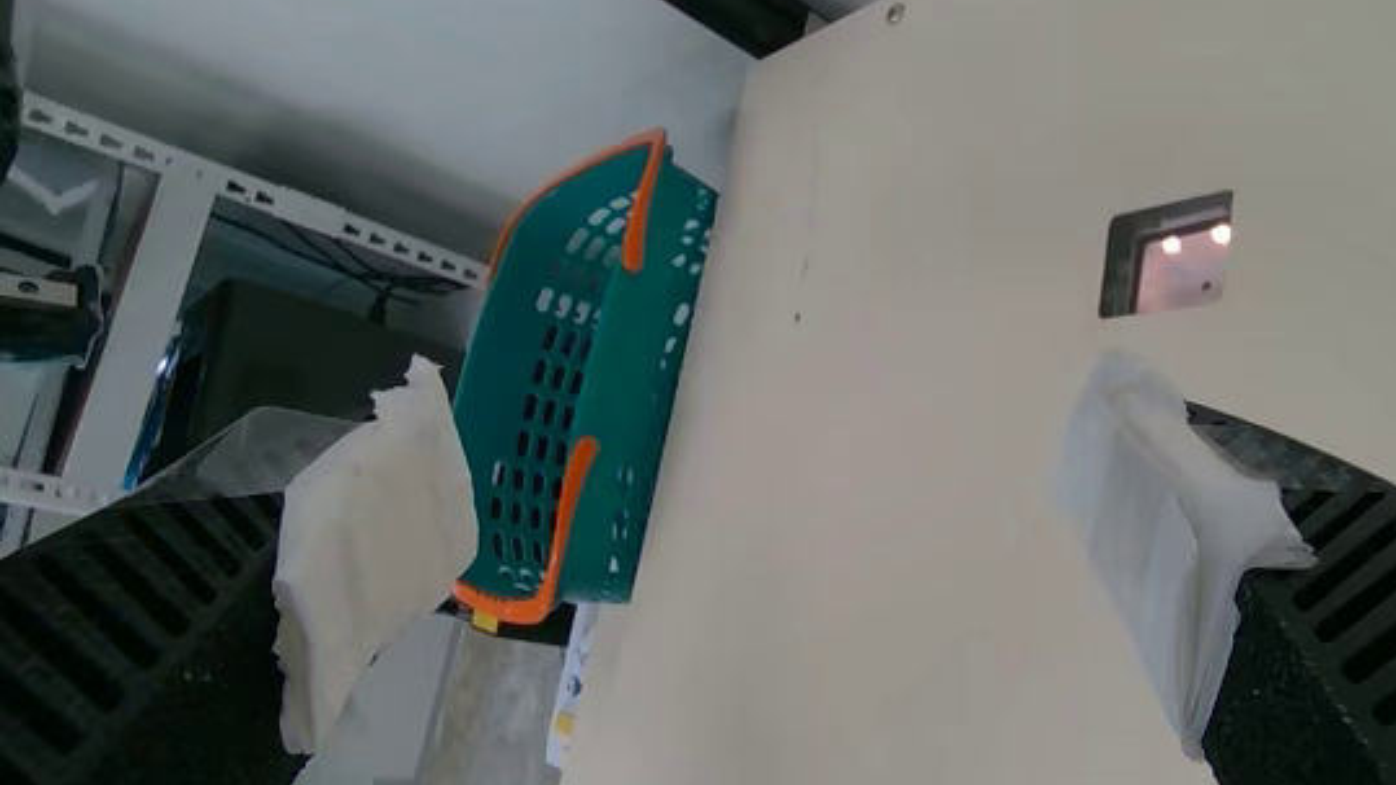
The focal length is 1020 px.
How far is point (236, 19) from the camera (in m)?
0.986
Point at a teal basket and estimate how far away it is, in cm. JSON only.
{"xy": [596, 332], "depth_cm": 71.5}
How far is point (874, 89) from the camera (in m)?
0.646
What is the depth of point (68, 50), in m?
1.137
